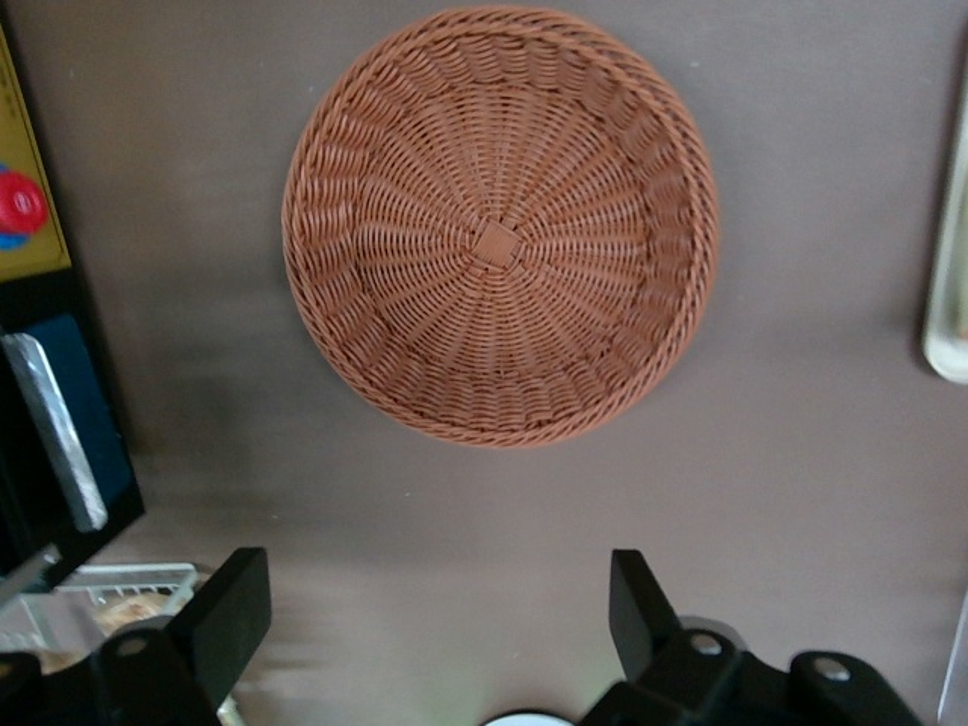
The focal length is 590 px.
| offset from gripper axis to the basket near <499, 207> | Right 22 millimetres and up 125 millimetres. |
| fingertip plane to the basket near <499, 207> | 290 millimetres. |
